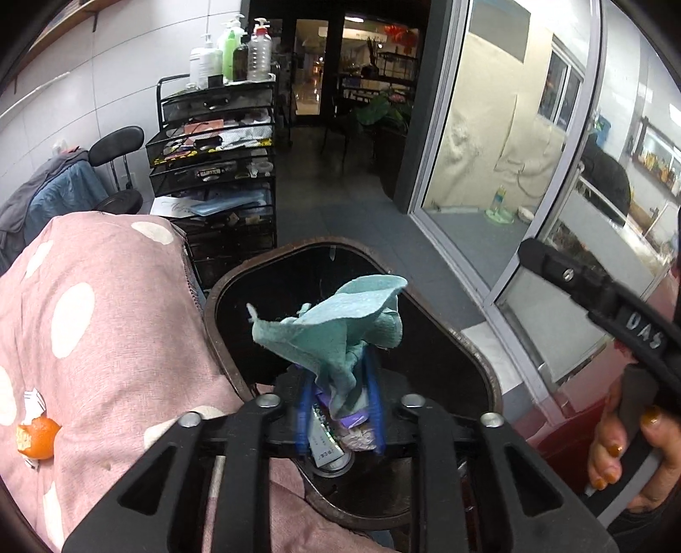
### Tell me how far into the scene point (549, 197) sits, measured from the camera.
0.68 meters

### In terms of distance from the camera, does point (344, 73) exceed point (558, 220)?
yes

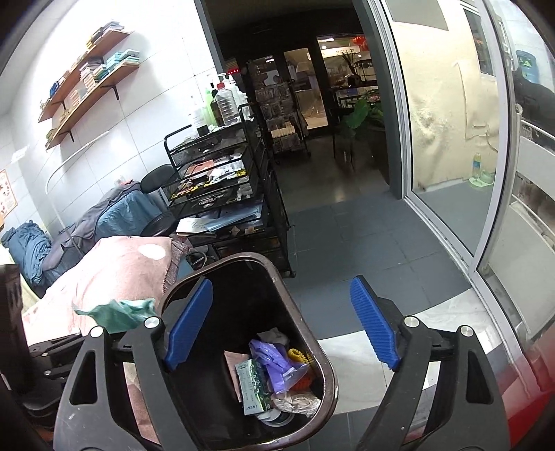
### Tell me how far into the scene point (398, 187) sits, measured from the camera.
1.42 meters

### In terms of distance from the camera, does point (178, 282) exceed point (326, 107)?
no

